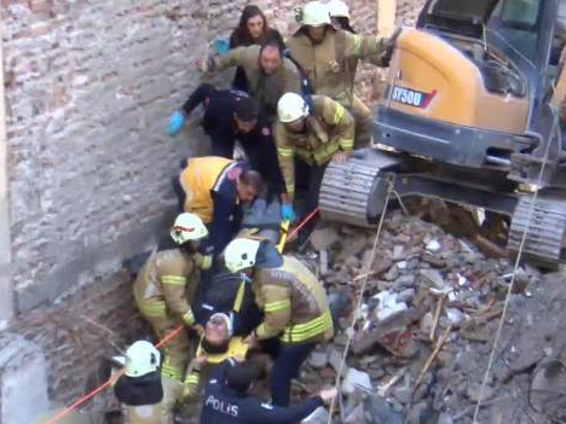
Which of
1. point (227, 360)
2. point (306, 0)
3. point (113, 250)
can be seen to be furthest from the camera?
point (306, 0)

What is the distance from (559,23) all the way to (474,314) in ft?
7.55

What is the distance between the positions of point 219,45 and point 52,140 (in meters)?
2.31

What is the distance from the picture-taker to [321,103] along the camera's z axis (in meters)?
11.6

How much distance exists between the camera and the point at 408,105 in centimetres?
1131

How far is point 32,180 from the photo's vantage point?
1032 centimetres

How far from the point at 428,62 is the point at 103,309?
124 inches

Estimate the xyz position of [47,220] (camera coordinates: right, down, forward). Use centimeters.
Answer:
(-170, 6, 1056)

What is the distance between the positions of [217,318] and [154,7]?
2.93 meters

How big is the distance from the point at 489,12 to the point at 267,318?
2.99 m

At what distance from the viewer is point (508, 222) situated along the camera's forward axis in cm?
1180

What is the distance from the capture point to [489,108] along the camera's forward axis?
10.9m

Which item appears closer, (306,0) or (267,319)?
(267,319)

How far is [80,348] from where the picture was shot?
11.0 meters

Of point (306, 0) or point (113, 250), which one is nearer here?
point (113, 250)

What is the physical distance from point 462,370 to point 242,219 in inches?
83.5

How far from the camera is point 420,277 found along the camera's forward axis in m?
11.1

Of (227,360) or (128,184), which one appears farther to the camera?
(128,184)

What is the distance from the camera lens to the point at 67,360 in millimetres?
10818

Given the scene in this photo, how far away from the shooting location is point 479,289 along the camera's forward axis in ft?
36.0

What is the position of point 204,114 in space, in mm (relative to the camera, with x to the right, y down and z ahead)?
(-641, -805, 11978)

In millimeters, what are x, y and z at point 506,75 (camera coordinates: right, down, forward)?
(1695, -1038, 11028)

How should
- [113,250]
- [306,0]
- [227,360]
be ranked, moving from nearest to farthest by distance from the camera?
1. [227,360]
2. [113,250]
3. [306,0]
